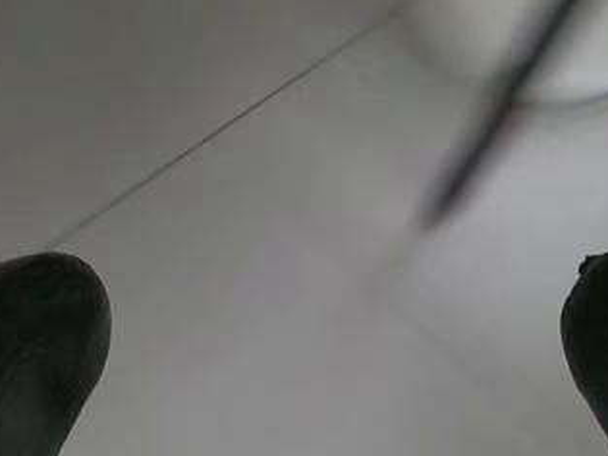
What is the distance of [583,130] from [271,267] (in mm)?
383

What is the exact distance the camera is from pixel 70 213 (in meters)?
0.793

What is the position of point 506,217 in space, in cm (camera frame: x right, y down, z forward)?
(21.0, -1.1, 83.1)

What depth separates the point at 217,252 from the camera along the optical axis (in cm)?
79.4

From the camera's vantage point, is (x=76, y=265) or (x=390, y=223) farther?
(x=390, y=223)

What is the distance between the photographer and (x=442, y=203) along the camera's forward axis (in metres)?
0.832

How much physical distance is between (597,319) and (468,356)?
0.708 m

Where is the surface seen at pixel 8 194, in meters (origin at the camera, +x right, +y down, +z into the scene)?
(-0.303, -0.035, 0.796)

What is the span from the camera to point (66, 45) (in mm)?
873

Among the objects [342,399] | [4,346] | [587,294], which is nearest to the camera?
[4,346]

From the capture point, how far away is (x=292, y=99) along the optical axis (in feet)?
2.850

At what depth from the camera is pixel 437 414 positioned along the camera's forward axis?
30.35 inches

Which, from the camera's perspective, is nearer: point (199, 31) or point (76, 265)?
point (76, 265)

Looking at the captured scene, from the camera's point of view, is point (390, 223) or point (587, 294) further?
point (390, 223)

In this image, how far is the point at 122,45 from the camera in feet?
2.881

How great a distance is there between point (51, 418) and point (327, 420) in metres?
0.703

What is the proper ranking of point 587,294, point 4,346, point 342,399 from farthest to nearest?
1. point 342,399
2. point 587,294
3. point 4,346

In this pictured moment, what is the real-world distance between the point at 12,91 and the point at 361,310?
17.36 inches

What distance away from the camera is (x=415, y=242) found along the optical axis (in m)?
0.815

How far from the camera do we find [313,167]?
2.743ft

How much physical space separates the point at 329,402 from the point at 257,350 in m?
0.086

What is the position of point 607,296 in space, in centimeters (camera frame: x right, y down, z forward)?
(3.6, 0.8, 9.5)

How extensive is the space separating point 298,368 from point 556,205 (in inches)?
12.70
